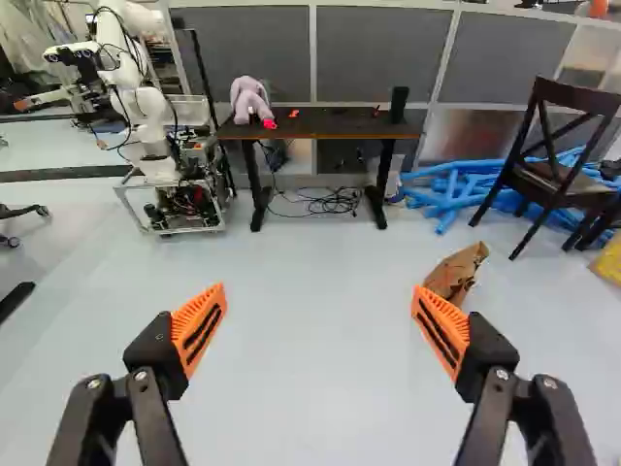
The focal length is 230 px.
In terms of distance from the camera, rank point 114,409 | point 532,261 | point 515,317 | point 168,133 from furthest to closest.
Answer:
point 532,261 > point 168,133 > point 515,317 > point 114,409

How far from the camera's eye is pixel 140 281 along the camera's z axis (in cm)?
125.8

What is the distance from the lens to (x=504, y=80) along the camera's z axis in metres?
1.554

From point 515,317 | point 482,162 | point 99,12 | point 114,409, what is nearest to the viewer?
point 114,409

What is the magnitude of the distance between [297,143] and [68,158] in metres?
2.759

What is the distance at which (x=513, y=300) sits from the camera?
1.200m

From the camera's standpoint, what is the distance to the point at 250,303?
1.162m

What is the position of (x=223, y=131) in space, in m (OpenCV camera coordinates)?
(-0.493, -0.571, 1.192)

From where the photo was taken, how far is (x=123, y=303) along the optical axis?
3.775ft

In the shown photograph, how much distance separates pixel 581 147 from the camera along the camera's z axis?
1.828 m

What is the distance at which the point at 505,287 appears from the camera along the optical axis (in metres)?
1.261

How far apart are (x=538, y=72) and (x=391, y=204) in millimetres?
1294

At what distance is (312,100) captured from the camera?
5.477 ft

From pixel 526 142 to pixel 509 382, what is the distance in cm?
251.2

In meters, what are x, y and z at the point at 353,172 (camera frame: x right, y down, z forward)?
(0.297, -0.602, 1.997)

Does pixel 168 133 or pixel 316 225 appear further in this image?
pixel 316 225

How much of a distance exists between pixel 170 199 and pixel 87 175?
1572 mm

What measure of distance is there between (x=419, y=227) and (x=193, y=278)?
4.871ft

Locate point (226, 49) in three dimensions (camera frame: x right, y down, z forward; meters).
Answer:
(-0.603, -1.253, 1.489)

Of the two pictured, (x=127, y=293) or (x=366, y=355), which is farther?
(x=127, y=293)

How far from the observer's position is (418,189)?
2025 millimetres

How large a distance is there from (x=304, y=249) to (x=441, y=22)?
1.608 m
